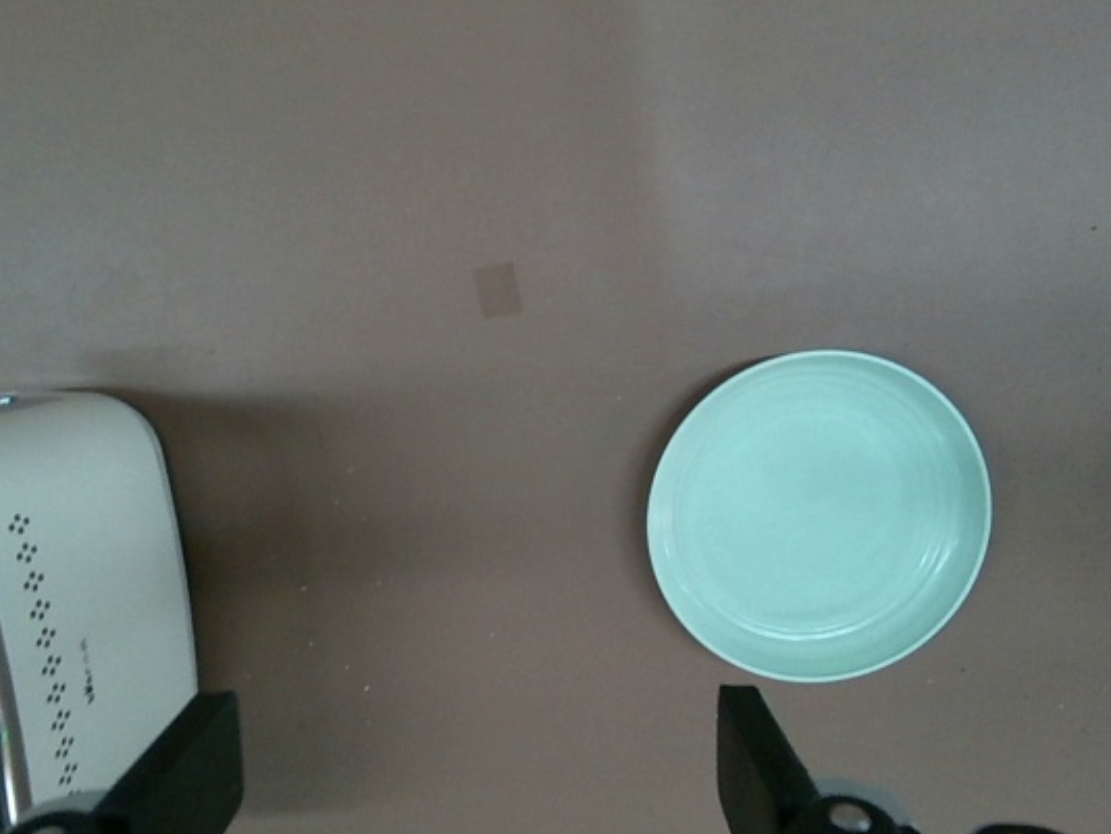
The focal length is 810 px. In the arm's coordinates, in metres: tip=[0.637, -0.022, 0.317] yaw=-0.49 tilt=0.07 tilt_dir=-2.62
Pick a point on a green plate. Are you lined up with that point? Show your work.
Green plate: pixel (822, 491)
Spot straight below the gripper: (539, 424)
Gap right in the picture ≈ 0.169 m
Gap up in the picture ≈ -0.043 m
Picture right, in the arm's axes = (cos(yaw), sin(yaw)) = (cos(-0.49), sin(-0.49)) = (0.882, -0.471)
Picture up, in the arm's axes = (-sin(yaw), cos(yaw)) = (0.471, 0.882)
Move = gap right × picture right + gap up × picture up = 0.169 × (0.882, -0.471) + (-0.043) × (0.471, 0.882) = (0.129, -0.118) m
New position = tip + move = (0.637, -0.022) + (0.129, -0.118) = (0.766, -0.140) m
Length of the move = √(0.129² + (-0.118)²) = 0.175 m
Lined up (within 0.02 m)? 0.175 ≥ 0.02, so no
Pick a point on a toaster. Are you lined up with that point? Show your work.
Toaster: pixel (32, 652)
Spot straight below the gripper: (539, 424)
Gap right in the picture ≈ -0.216 m
Gap up in the picture ≈ -0.070 m
Picture right, in the arm's axes = (cos(yaw), sin(yaw)) = (cos(-0.49), sin(-0.49)) = (0.882, -0.471)
Picture up, in the arm's axes = (-sin(yaw), cos(yaw)) = (0.471, 0.882)
Move = gap right × picture right + gap up × picture up = -0.216 × (0.882, -0.471) + (-0.070) × (0.471, 0.882) = (-0.223, 0.040) m
New position = tip + move = (0.637, -0.022) + (-0.223, 0.040) = (0.414, 0.018) m
Length of the move = √((-0.223)² + 0.040²) = 0.227 m
Lined up (within 0.02 m)? 0.227 ≥ 0.02, so no
